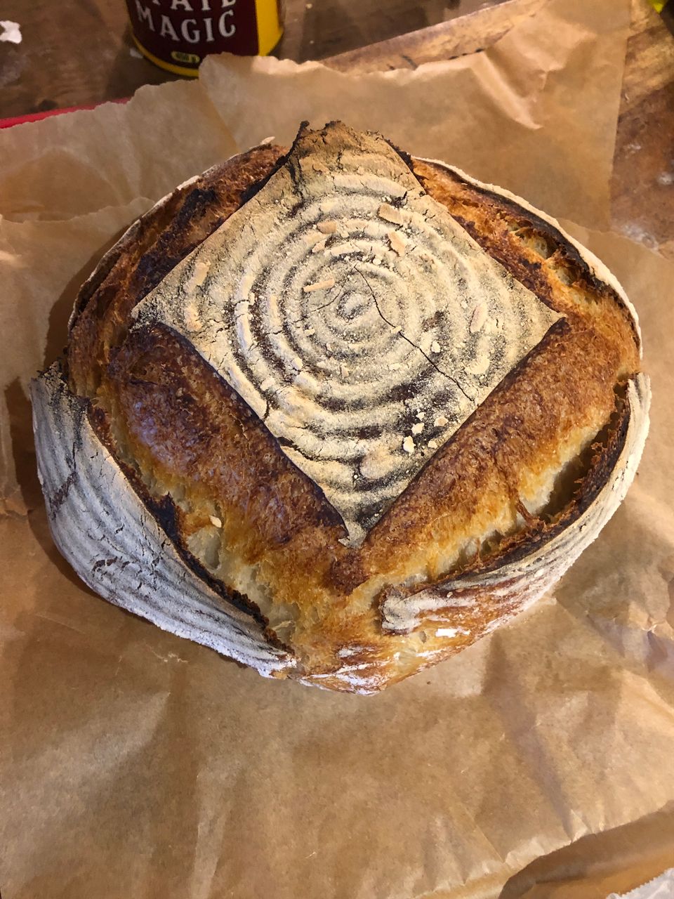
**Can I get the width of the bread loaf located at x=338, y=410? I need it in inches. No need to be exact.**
9 in

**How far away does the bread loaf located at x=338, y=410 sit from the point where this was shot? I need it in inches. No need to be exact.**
15 in

